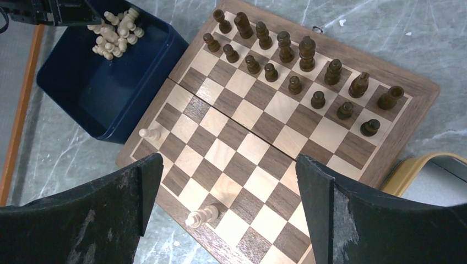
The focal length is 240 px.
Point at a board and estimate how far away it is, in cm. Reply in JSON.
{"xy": [219, 110], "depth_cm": 30.3}
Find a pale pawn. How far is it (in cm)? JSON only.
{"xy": [150, 134], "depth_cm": 30.7}
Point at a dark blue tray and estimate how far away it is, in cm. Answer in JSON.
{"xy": [102, 90], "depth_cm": 40.0}
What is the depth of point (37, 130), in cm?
43.1
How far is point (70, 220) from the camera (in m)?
0.069
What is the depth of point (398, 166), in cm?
25.0
